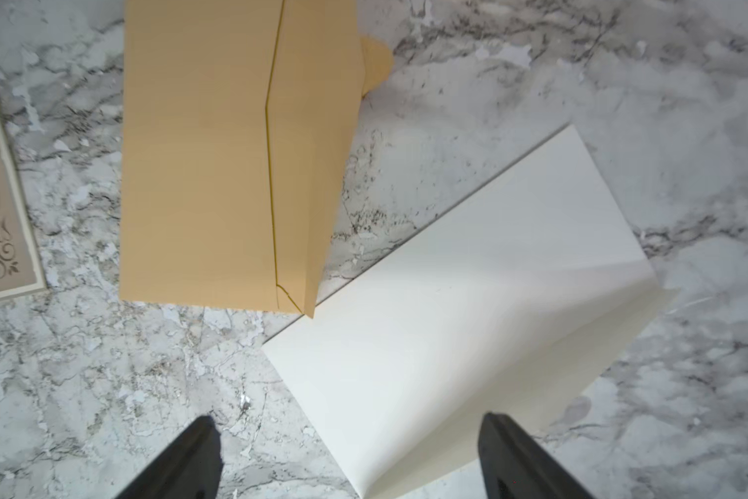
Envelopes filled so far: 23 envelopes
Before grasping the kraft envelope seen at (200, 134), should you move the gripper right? No.
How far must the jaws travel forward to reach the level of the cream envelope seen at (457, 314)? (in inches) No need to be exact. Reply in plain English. Counting only the direction the gripper points, the cream envelope seen at (457, 314) is ahead of the jaw tips by 4 inches.
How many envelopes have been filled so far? 23 envelopes
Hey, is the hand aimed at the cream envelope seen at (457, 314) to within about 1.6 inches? No.
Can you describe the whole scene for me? Seen from above, a tan paper envelope and a partly open white folded card lie on a marble-patterned surface. Part of a pale item with a swirl design shows at the left edge. Two blurry dark gripper fingers reach in from the bottom.
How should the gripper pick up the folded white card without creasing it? Pinch it gently by one edge and lift slowly, without pressing down on the raised flap.
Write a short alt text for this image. A tan envelope and a folded white card lie on a grey and white marbled surface, with dark gripper tips at the bottom.
